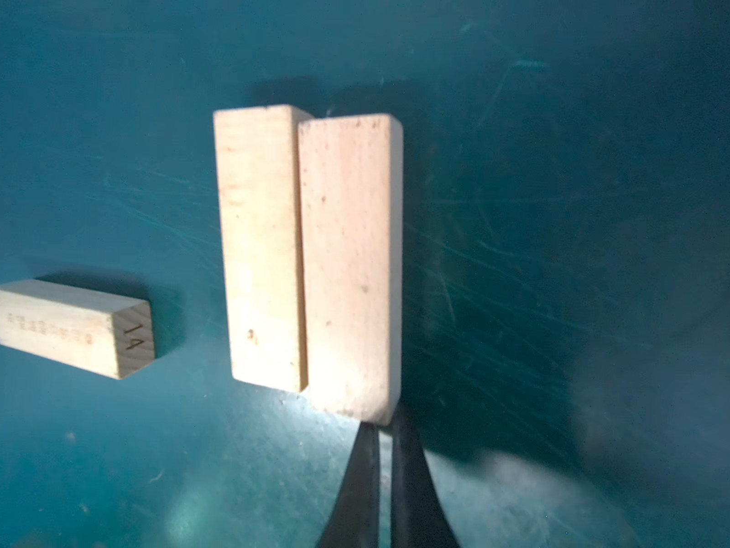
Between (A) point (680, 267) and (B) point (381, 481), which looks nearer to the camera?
(A) point (680, 267)

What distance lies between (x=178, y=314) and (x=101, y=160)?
2.47 inches

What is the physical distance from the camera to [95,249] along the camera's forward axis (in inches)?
5.10

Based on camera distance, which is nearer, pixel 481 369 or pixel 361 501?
pixel 361 501

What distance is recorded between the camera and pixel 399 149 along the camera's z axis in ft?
0.246

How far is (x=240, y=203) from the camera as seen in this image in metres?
0.085

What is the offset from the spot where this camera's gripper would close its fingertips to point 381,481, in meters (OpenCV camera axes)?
(0.005, 0.020, 0.008)

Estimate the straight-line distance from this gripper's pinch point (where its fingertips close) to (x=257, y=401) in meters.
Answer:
0.045

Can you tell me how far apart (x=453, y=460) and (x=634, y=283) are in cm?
6.7

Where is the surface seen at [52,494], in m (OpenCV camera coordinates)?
(-0.171, 0.112, 0.181)

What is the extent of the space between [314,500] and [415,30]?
0.477 ft

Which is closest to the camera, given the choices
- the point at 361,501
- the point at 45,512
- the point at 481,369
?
the point at 361,501

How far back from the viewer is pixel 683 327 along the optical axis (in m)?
0.070

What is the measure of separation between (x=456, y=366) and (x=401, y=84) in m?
0.074

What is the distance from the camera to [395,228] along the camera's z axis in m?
0.077

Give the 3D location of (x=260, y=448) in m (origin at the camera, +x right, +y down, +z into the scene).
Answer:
(-0.039, 0.061, 0.122)

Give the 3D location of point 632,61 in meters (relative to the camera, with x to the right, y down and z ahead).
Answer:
(0.058, -0.043, 0.062)

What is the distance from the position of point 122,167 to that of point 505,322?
0.142 metres

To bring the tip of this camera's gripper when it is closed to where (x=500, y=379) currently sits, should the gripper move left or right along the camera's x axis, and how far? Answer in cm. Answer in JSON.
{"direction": "right", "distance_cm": 3.7}

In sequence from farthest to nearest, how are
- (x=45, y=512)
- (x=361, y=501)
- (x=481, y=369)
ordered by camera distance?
(x=45, y=512) > (x=481, y=369) > (x=361, y=501)

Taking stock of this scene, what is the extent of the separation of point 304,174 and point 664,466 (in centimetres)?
11.3

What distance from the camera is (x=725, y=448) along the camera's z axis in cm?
7.3

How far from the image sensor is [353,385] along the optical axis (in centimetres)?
8.6

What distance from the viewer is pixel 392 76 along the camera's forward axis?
7.8 cm

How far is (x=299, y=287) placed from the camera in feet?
0.279

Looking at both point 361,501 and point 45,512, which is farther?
point 45,512

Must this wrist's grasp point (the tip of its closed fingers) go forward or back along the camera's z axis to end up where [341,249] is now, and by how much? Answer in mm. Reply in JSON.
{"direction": "back", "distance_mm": 20}
